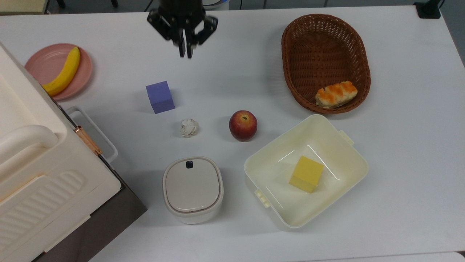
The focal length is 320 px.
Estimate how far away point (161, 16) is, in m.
0.592
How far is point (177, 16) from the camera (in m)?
0.573
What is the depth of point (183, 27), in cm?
59.3
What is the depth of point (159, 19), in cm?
59.0
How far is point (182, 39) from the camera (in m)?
0.643
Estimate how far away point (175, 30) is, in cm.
59.4
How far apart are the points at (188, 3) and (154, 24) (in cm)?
10.4
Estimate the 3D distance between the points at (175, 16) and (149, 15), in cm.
5.1
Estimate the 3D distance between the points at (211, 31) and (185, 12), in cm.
6.8
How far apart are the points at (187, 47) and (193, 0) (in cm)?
12.0
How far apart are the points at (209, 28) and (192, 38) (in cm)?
4.5
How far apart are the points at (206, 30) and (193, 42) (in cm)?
4.3
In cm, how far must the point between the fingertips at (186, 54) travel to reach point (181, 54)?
1.4
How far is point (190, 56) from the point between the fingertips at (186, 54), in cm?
1.6
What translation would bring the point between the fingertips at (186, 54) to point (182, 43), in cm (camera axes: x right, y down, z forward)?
-0.5, -1.5, -2.2
